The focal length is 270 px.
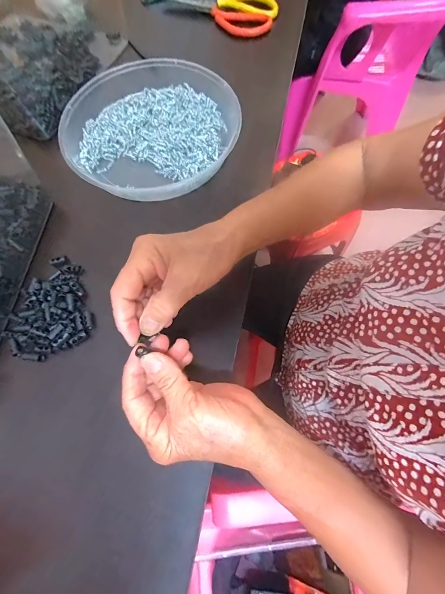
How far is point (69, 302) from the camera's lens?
29.1cm

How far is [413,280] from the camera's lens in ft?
0.71

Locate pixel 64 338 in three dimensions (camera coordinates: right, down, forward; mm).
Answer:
(-165, 43, 281)

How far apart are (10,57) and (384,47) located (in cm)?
107.8

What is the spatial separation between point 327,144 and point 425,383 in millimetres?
1381

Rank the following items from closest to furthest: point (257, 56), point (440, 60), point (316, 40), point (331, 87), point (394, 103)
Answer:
point (257, 56), point (316, 40), point (331, 87), point (394, 103), point (440, 60)

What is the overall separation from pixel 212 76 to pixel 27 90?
28.1 centimetres

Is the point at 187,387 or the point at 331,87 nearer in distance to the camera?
the point at 187,387

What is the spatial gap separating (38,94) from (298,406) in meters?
0.58

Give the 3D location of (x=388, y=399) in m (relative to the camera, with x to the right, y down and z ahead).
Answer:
(0.137, 0.085, 0.222)

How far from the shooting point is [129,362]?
215 mm

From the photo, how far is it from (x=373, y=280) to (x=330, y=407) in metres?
0.16

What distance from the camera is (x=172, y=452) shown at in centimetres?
19.2

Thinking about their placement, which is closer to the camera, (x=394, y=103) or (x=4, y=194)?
(x=4, y=194)

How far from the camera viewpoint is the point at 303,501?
20.8 cm

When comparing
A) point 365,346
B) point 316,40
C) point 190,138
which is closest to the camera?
point 365,346

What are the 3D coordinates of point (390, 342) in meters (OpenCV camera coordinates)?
(0.141, 0.038, 0.225)

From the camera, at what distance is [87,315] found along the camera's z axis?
0.963 ft

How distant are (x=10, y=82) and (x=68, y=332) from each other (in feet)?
1.43

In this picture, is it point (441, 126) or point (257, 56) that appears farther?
point (257, 56)

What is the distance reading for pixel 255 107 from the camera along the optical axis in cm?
72.4

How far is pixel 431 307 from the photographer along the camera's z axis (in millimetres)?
204

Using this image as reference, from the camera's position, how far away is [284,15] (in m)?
0.56
